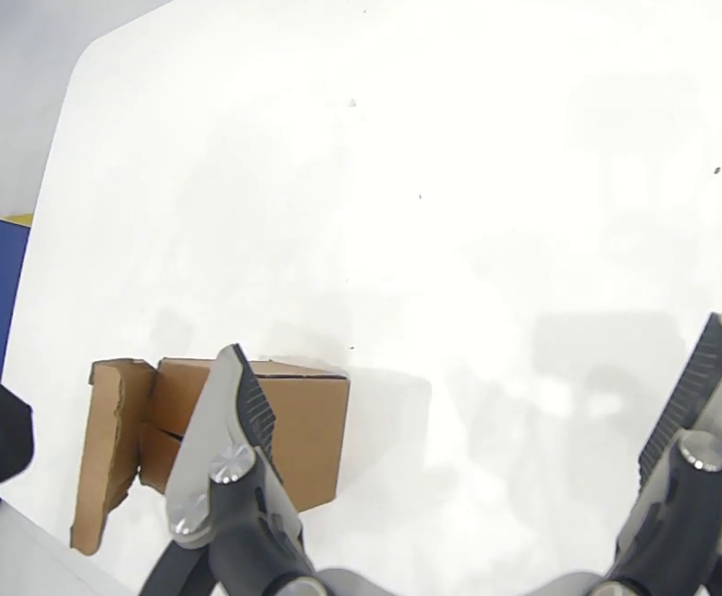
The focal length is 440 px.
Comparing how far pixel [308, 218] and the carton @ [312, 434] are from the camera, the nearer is the carton @ [312, 434].
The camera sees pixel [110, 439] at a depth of 19.3 centimeters.
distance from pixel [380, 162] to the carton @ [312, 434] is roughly 18.8 centimeters
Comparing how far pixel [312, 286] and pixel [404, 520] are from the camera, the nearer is pixel [404, 520].
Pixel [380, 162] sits 31.7 centimeters from the camera.
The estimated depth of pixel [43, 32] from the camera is 292.8 centimeters.
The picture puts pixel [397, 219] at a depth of 29.8 centimeters.
